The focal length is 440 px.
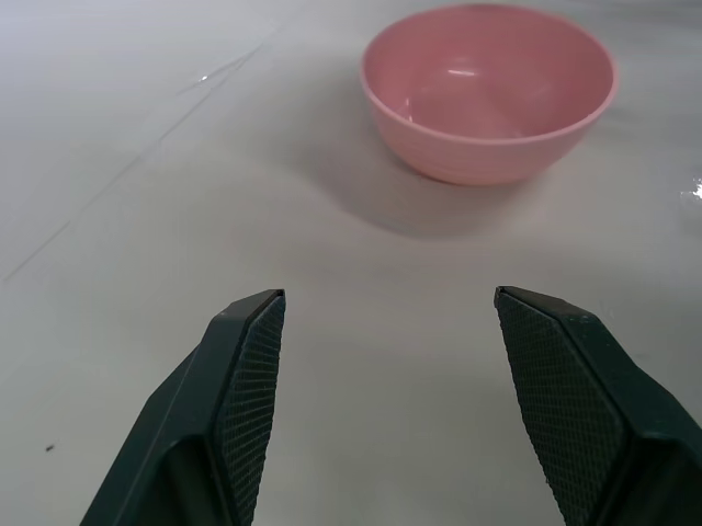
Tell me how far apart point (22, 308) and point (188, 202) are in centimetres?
10.6

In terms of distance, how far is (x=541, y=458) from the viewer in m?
0.08

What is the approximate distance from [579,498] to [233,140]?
0.28m

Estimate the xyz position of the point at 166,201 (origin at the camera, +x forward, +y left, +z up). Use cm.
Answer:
(26.8, 11.5, 4.0)

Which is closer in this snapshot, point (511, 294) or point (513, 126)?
point (511, 294)

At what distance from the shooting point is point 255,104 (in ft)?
1.04

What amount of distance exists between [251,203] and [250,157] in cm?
4.2

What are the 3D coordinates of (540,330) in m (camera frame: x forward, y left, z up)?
(0.080, -0.035, -0.012)

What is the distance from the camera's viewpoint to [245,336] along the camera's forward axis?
0.242 ft

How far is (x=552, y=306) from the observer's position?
8.2 centimetres

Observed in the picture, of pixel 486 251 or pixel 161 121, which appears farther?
pixel 161 121

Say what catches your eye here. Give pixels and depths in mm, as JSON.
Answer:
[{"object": "pink bowl", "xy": [487, 92], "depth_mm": 282}]

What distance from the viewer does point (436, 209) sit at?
24.3cm

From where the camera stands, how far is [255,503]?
0.07 meters

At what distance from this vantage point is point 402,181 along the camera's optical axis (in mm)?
257

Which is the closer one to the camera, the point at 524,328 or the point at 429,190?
the point at 524,328

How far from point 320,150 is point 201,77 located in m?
0.14

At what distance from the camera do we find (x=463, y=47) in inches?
11.09
